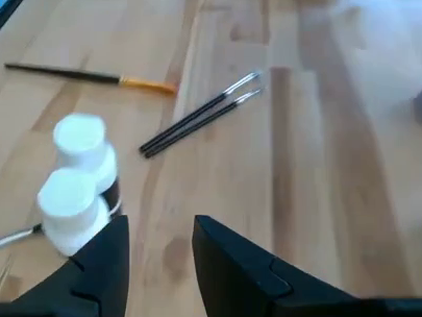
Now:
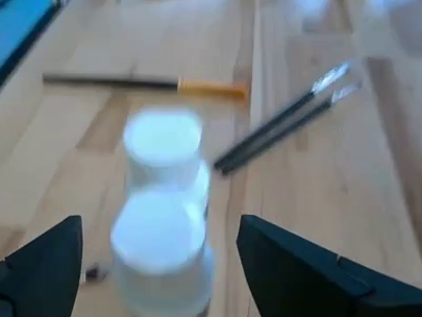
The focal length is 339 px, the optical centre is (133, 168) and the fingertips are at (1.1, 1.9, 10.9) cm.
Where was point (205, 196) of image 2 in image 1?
[112, 176]
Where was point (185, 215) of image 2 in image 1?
[83, 189]
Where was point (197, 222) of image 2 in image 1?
[92, 193]
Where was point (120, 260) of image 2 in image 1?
[46, 216]
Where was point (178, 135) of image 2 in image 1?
[88, 132]
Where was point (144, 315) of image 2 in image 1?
[62, 249]
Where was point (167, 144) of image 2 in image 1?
[80, 139]
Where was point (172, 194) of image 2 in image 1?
[80, 174]
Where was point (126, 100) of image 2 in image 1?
[77, 90]
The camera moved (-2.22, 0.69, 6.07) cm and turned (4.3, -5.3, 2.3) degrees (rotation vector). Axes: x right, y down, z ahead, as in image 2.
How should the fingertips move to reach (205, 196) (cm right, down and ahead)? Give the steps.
Match in image 1: (112, 176)
Lens distortion: small
Corrected for the turn = (112, 176) rotated by (-4.3, 5.3, -2.3) degrees = (144, 202)
Shift in x = 144 − 205 = -61 px
Pixels from centre = 144 − 133 = 11 px
Depth = (focal length × move right − pixels from centre × move ahead) / shift = (339 × (-2.22) − 11 × 6.07) / (-61) = (-752.58 − 66.77) / (-61) = -819.35 / (-61) = 13.4 cm
Right of the camera = (x − centre x) × depth / focal length = (205 − 133) × 13.4 / 339 = 2.8 cm
Down from the camera = (y − centre y) × depth / focal length = (196 − 168) × 13.4 / 339 = 1.1 cm
Offset = (right, down, depth) − fingertips = (2.8, 1.1, 13.4) − (1.1, 1.9, 10.9) = (1.7, -0.8, 2.5) cm
Between the fingers? no
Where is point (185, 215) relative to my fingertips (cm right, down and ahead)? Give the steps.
Match in image 1: (83, 189)
Lens distortion: small
Corrected for the turn = (83, 189) rotated by (-4.3, 5.3, -2.3) degrees = (116, 216)
Shift in x = 116 − 185 = -69 px
Pixels from centre = 116 − 133 = -17 px
Depth = (focal length × move right − pixels from centre × move ahead) / shift = (339 × (-2.22) − (-17) × 6.07) / (-69) = (-752.58 − (-103.19)) / (-69) = -649.39 / (-69) = 9.4 cm
Right of the camera = (x − centre x) × depth / focal length = (185 − 133) × 9.4 / 339 = 1.4 cm
Down from the camera = (y − centre y) × depth / focal length = (215 − 168) × 9.4 / 339 = 1.3 cm
Offset = (right, down, depth) − fingertips = (1.4, 1.3, 9.4) − (1.1, 1.9, 10.9) = (0.3, -0.6, -1.5) cm
Between the fingers? maybe
